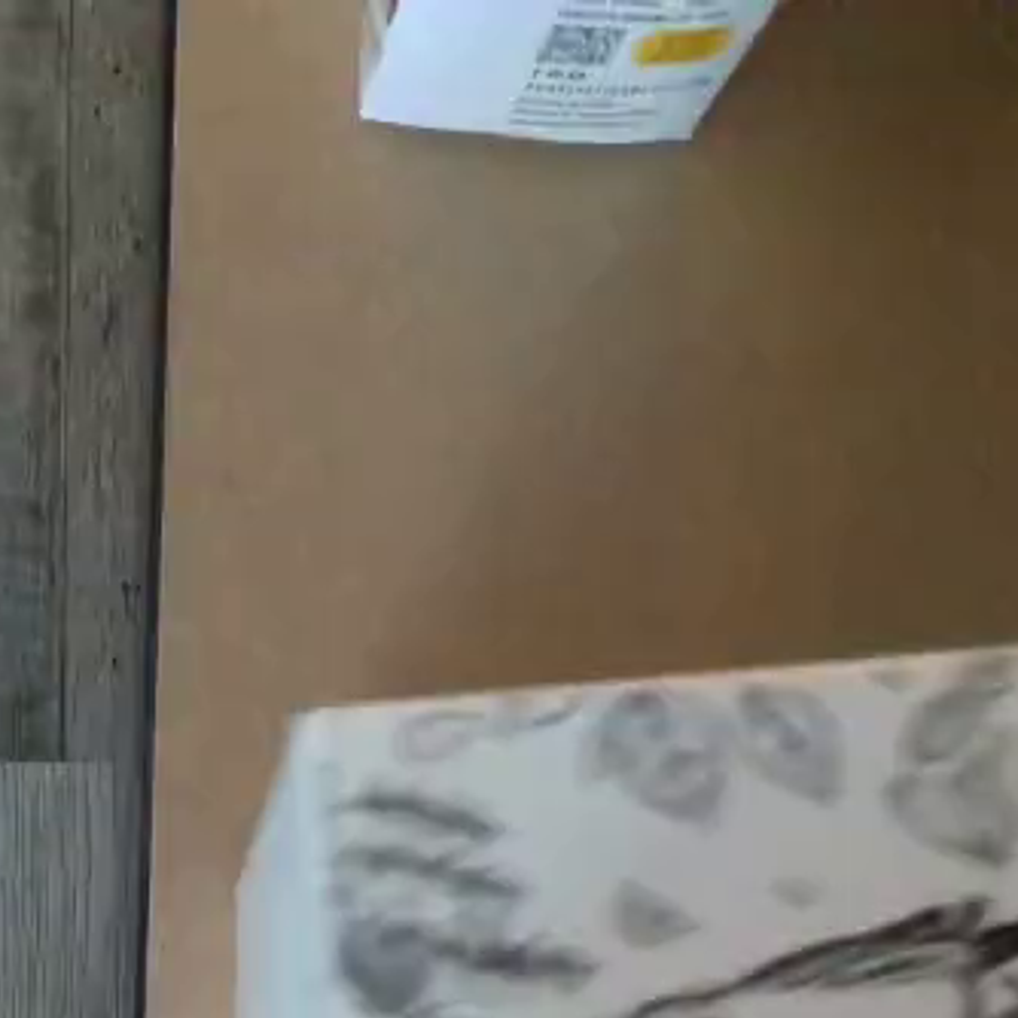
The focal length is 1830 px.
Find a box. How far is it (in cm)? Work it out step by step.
Position in the image: (516, 68)
Edges: (364, 71), (729, 71)
Size in the image = 729 - 364 = 365 px
Physical size: about 5.8 cm
Distance from the camera = focal length * physical size / size in the image = 1830 * 5.8 / 365 = 29.1 cm
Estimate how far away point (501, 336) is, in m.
0.31
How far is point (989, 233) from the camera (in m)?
0.32
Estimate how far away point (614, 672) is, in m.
0.31
